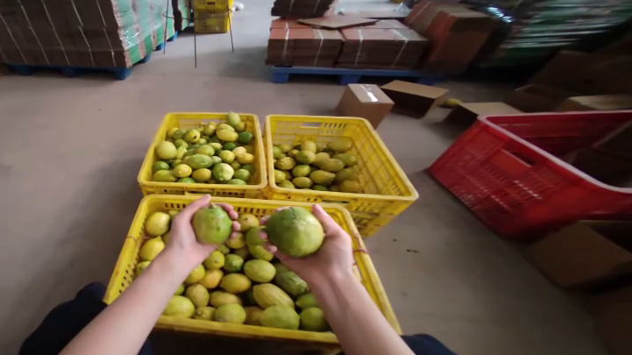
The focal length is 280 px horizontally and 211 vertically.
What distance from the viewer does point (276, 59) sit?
1749 millimetres

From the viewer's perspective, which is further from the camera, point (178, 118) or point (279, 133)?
point (279, 133)

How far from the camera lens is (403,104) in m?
1.874

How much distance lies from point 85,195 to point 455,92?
2343 mm

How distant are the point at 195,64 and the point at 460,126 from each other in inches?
67.19

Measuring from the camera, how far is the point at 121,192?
857mm

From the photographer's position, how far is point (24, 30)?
1133 mm

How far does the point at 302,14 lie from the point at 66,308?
2657 mm

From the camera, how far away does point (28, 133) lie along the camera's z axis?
0.965 m

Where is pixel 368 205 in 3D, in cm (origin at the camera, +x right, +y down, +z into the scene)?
(12.0, 9.5, 86.5)

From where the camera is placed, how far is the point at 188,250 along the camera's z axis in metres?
0.311

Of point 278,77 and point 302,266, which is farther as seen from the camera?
point 278,77

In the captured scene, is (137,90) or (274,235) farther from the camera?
(137,90)

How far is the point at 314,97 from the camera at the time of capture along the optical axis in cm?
183.0

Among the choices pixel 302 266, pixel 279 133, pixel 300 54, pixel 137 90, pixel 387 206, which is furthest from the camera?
pixel 300 54

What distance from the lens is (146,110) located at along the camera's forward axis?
1.314m

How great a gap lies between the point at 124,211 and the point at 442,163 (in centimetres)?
127.4

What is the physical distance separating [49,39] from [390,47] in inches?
82.46

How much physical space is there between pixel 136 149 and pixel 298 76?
4.239 feet

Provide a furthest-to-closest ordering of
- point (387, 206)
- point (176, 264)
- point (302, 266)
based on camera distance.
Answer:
point (387, 206), point (302, 266), point (176, 264)

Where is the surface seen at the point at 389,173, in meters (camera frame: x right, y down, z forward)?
(0.188, -0.015, 0.984)

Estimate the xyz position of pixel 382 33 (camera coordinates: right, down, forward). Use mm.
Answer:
(352, -1130, 1959)

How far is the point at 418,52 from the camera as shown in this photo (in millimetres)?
2019
